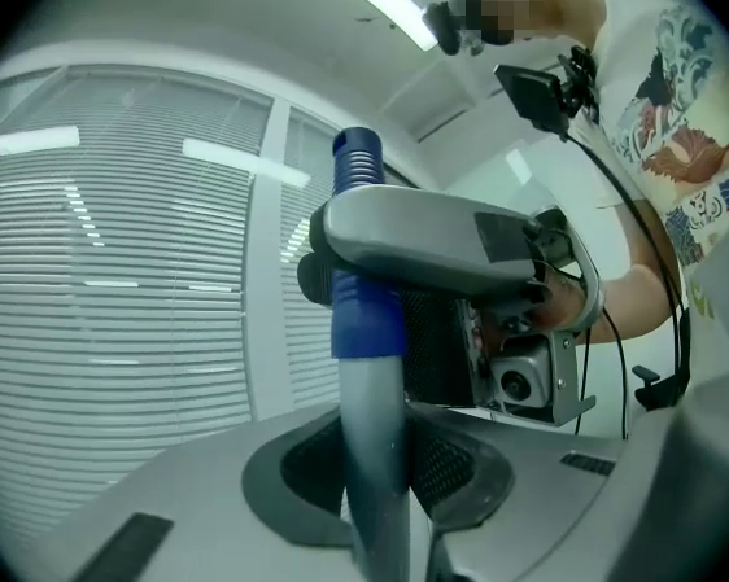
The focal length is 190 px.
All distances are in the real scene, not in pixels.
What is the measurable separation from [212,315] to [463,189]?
188.6 centimetres

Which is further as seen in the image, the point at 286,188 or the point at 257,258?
the point at 286,188

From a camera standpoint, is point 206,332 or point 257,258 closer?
point 206,332

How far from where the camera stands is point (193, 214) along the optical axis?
396mm

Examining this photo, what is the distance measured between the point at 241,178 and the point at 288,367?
23.03 inches

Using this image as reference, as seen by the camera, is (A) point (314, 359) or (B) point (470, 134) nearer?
(A) point (314, 359)

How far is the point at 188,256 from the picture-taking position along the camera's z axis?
1.199 ft

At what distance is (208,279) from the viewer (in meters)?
0.383

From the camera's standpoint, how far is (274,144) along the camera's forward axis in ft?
2.128

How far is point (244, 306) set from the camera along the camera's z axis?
1.374 ft

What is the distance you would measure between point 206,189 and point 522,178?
182.6 cm

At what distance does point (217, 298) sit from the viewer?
38.4 centimetres

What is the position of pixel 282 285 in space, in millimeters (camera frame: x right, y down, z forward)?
(-219, -15, 500)

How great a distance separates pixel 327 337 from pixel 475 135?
255.3 cm

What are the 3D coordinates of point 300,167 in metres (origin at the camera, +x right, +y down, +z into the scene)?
(-0.257, -0.499, 0.704)

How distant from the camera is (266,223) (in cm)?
52.5

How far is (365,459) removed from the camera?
5.3 centimetres
